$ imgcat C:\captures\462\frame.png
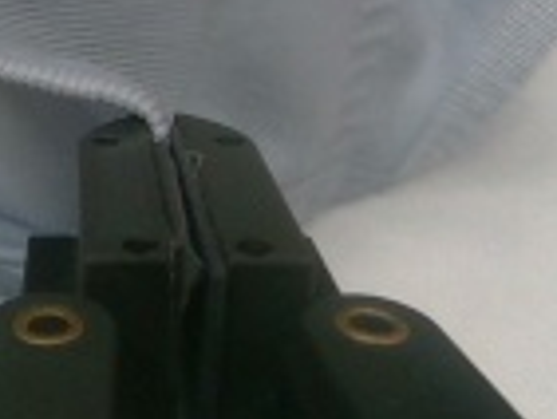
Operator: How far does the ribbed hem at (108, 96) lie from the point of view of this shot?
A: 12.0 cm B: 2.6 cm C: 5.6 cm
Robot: A
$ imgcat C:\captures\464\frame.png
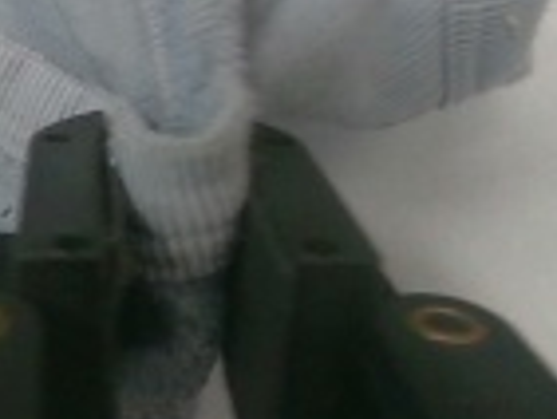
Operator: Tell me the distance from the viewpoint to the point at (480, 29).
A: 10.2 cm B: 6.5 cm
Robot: A
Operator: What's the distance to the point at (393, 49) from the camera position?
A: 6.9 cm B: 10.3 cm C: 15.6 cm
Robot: B
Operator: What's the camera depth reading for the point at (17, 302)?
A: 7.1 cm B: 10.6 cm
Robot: A
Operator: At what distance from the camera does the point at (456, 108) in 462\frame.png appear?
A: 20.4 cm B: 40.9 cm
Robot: A
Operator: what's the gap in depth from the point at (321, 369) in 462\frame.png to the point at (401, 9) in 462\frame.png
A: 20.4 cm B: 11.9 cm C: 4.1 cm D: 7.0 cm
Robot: B
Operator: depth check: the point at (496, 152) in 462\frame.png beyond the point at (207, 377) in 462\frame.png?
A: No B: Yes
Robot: B
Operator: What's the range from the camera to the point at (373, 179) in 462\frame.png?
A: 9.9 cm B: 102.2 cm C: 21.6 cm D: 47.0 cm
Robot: C
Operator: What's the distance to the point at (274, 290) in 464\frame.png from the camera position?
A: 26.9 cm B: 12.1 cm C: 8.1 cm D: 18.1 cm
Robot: C
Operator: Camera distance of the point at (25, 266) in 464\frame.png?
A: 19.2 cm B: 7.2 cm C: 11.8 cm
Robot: B
